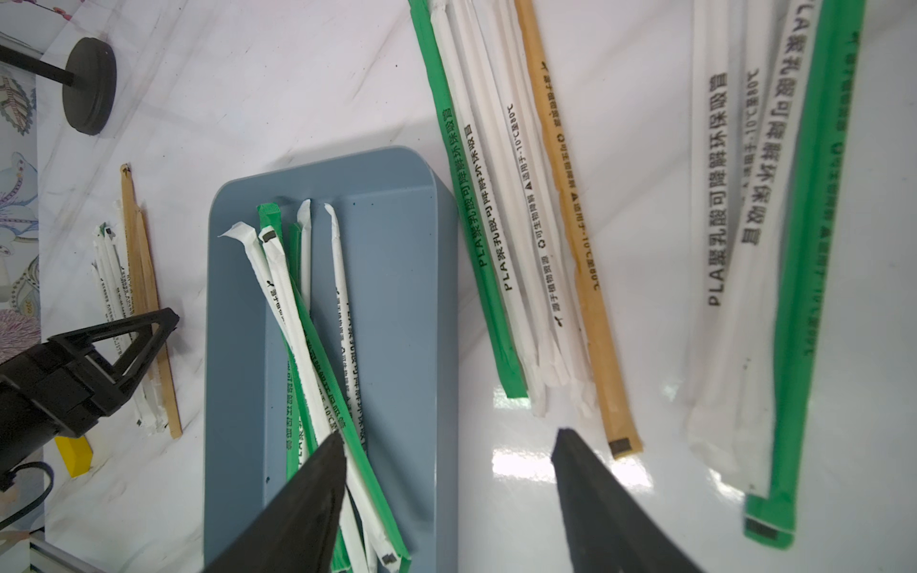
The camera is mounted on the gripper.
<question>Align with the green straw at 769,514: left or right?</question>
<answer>right</answer>
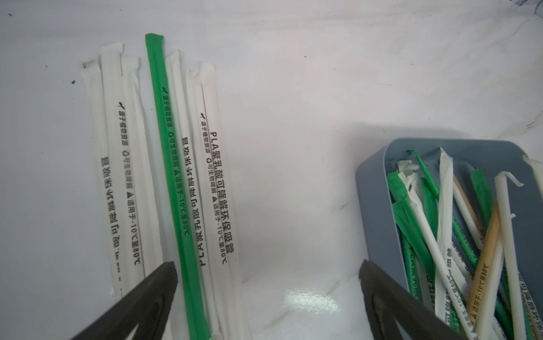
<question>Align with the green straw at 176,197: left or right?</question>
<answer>left</answer>
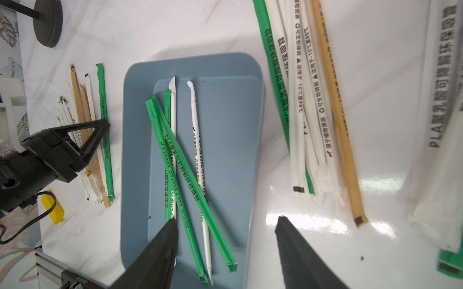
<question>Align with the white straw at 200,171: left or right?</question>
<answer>left</answer>
